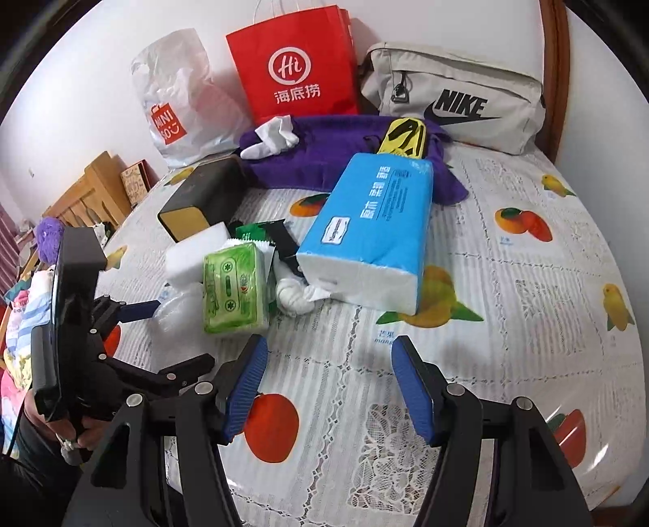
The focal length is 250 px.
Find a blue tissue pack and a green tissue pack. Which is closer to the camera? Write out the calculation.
Blue tissue pack: pixel (364, 247), depth: about 16.6 cm
Green tissue pack: pixel (235, 304), depth: about 18.9 cm
Comparison: 16.6 < 18.9
Closer: blue tissue pack
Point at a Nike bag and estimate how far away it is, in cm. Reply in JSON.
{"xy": [485, 105], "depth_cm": 28.9}
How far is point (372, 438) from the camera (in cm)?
13.9
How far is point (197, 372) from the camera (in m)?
0.167
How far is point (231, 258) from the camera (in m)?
0.201
